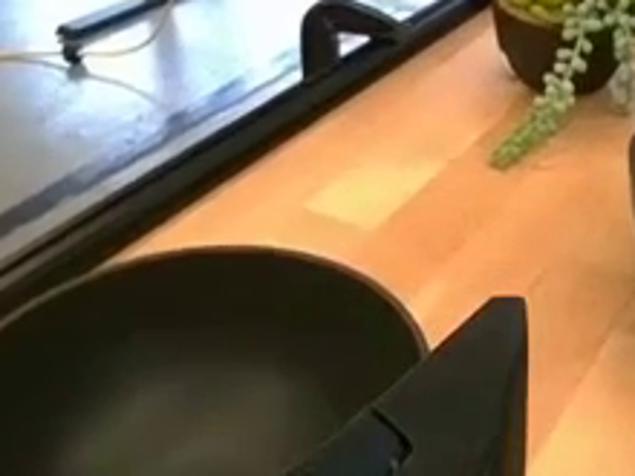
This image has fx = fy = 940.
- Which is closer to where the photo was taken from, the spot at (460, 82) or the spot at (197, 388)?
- the spot at (197, 388)
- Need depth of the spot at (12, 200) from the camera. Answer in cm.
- ~219.4 centimetres
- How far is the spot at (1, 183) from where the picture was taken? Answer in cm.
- ~225.7 centimetres
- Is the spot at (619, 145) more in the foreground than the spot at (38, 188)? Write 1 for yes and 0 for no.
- 1
